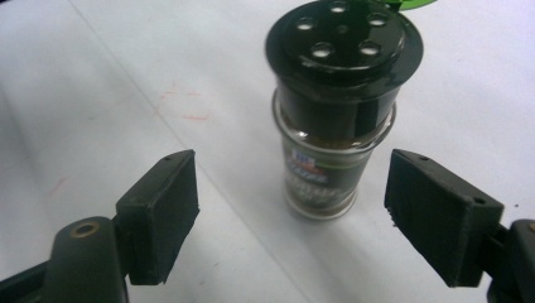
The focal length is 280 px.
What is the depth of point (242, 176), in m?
0.17
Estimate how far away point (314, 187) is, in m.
0.12
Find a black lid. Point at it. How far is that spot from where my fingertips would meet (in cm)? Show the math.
Where the fingertips would meet: at (288, 167), depth ≈ 11.2 cm
Black lid: at (345, 47), depth ≈ 6.9 cm
Ahead = object depth − fingertip depth = 6.9 − 11.2 = -4.3 cm
Right of the fingertips ≈ 1.1 cm
Down from the fingertips ≈ -3.3 cm
Total distance = √(ahead² + right² + down²) = √((-4.3)² + 1.1² + (-3.3)²) = 5.5 cm
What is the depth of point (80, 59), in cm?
24.8
